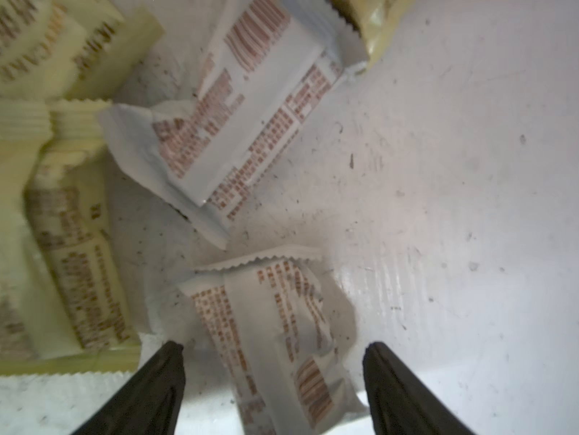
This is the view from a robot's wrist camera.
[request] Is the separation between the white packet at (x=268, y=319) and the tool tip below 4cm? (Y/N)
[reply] Y
